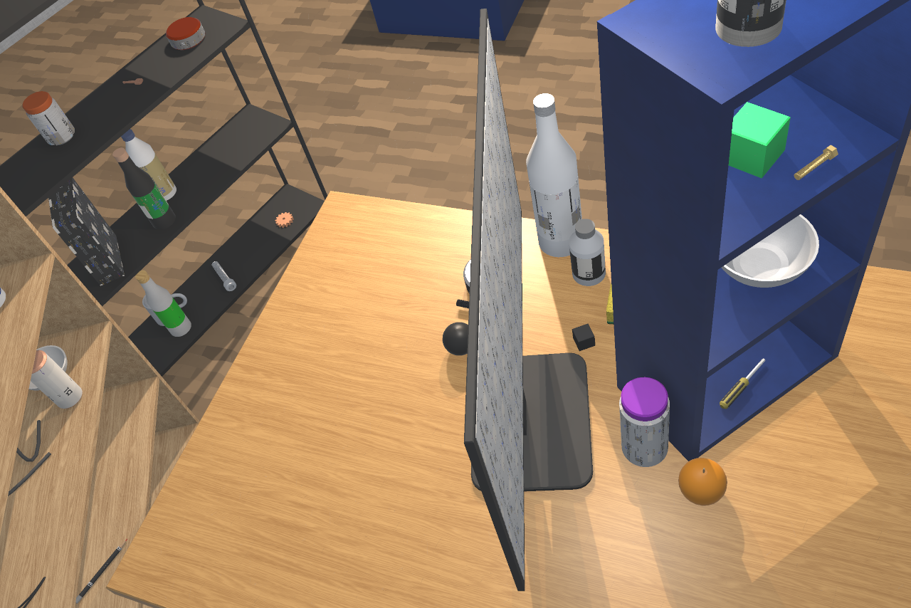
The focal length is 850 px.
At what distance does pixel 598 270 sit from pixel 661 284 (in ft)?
1.35

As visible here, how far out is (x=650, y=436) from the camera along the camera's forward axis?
1.09m

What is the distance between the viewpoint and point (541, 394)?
125.6 centimetres

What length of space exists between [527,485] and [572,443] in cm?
8.9

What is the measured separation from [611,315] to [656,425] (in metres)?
0.26

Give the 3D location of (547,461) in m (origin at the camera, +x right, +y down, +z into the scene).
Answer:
(0.129, 0.220, 1.189)

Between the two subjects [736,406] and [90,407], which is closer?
[736,406]

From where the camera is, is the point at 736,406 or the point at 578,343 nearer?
the point at 736,406

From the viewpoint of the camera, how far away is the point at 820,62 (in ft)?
3.01

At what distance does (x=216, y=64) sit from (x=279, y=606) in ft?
7.79

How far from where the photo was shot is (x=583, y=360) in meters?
1.28

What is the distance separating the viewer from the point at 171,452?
2.08 metres

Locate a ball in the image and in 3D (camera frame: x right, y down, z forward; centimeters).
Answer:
[456,338], at (0.2, 5.2, 129.6)

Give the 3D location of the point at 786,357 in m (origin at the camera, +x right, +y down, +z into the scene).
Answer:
(0.471, 0.077, 1.214)

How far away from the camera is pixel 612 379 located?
126.0cm

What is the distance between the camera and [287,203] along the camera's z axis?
8.322 ft

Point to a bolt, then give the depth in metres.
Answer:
(817, 161), 0.872 metres

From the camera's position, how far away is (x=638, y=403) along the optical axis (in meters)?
1.07

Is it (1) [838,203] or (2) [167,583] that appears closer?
(1) [838,203]
